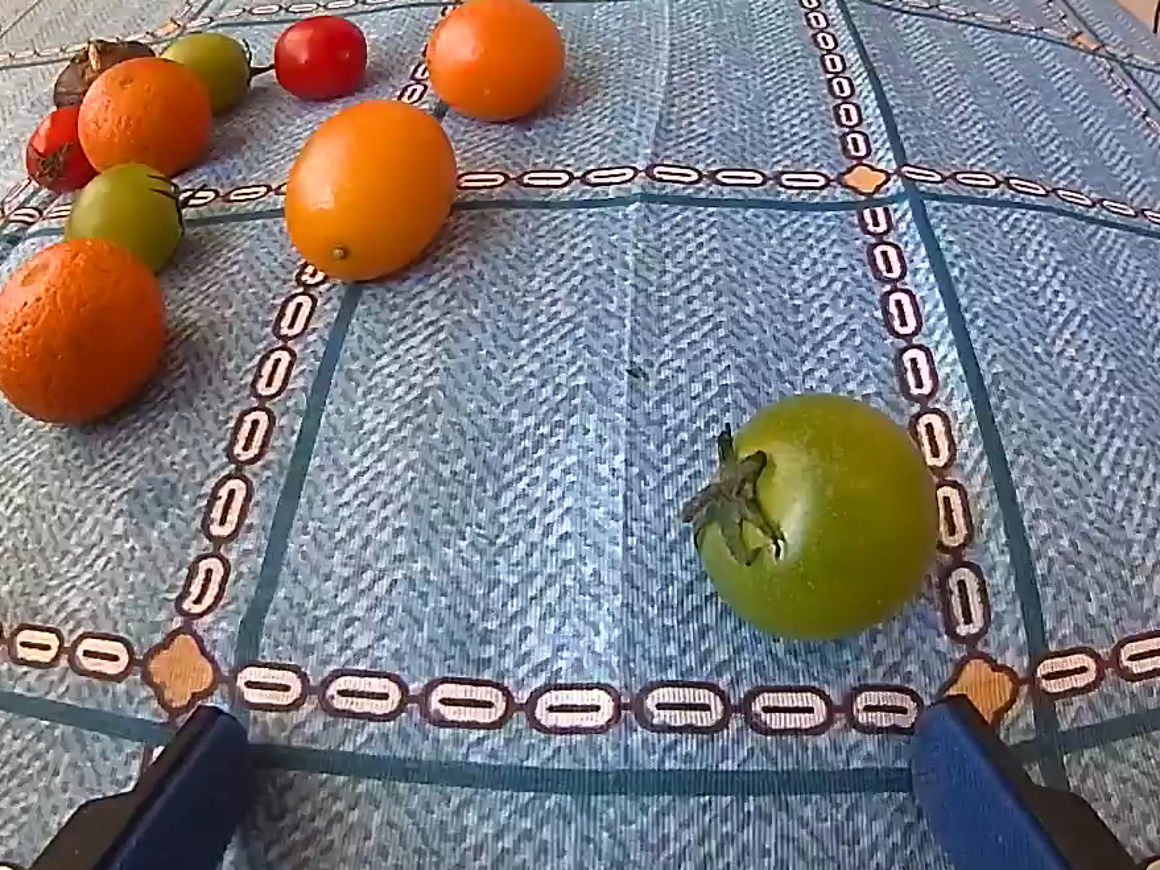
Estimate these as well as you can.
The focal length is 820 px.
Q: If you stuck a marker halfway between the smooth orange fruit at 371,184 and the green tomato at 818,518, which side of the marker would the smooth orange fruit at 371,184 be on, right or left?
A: left
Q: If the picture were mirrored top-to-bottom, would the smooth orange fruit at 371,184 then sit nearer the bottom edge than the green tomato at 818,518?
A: yes
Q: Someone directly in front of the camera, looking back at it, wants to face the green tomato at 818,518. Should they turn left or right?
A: left
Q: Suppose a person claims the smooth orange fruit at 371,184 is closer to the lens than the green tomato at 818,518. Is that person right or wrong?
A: wrong
